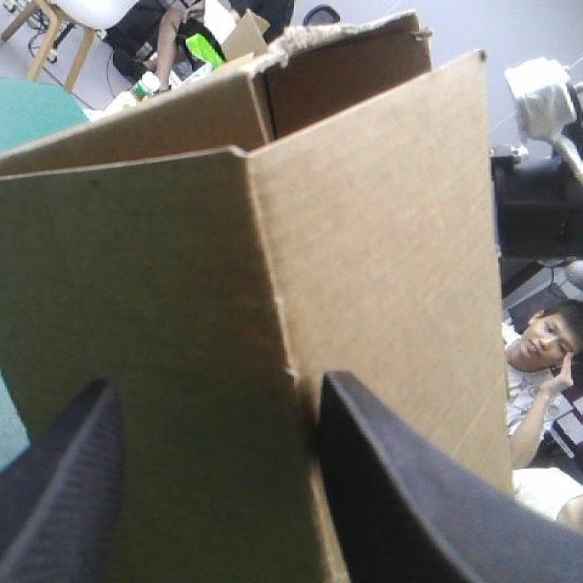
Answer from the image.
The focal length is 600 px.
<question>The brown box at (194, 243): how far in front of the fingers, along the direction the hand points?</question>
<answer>0.8 cm more.</answer>
